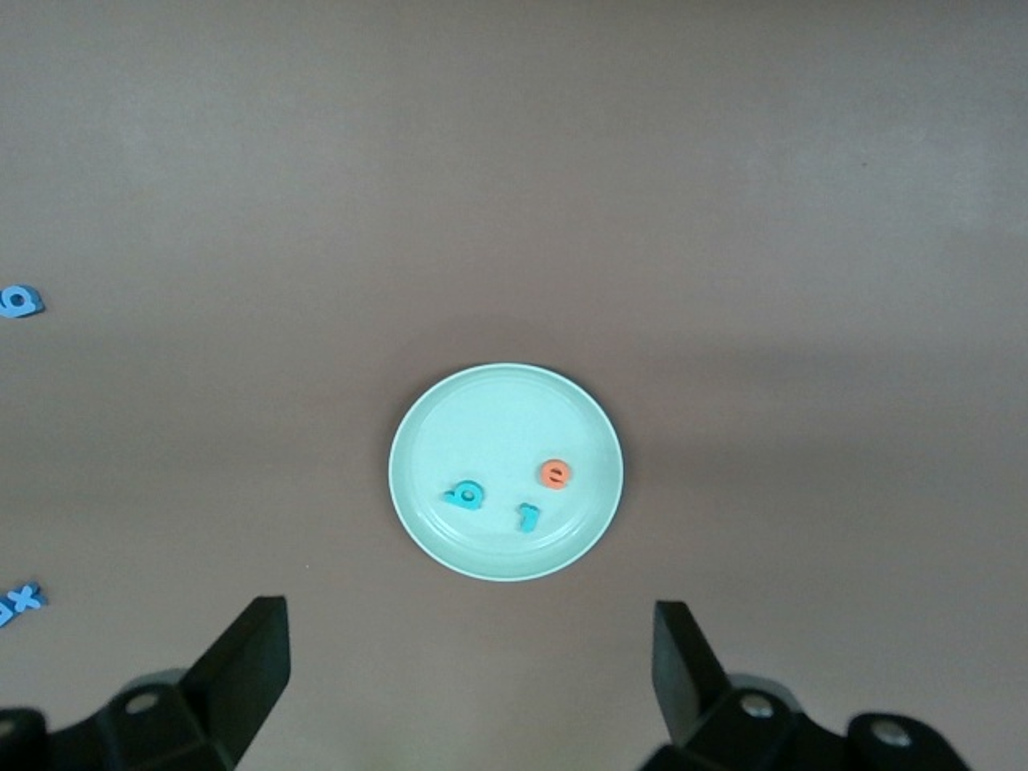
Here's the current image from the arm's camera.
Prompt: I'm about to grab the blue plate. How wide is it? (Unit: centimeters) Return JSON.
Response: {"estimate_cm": 19.8}

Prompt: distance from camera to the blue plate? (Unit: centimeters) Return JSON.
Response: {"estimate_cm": 54.9}

